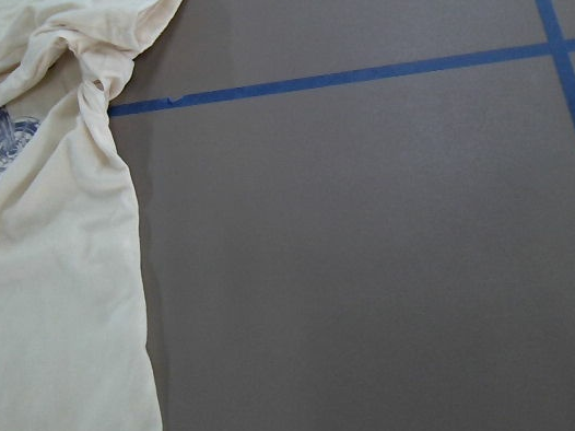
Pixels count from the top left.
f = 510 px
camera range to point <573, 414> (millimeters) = 239
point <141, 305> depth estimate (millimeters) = 298
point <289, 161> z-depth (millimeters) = 328
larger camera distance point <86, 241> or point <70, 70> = point <70, 70>
